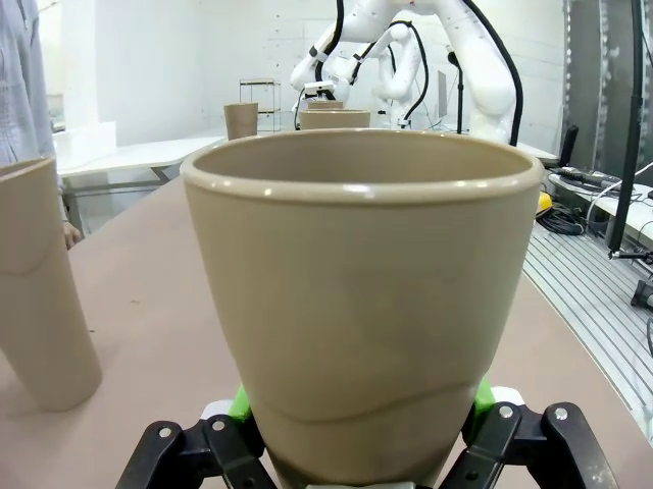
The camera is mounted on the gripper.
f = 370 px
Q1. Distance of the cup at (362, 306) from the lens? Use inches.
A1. 2.2 in.

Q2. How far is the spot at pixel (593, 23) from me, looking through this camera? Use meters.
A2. 2.360 m.

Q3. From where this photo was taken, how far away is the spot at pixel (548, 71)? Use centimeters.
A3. 309.9 cm.

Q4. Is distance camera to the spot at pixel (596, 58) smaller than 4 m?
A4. Yes.

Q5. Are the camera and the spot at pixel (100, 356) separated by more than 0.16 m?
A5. Yes.

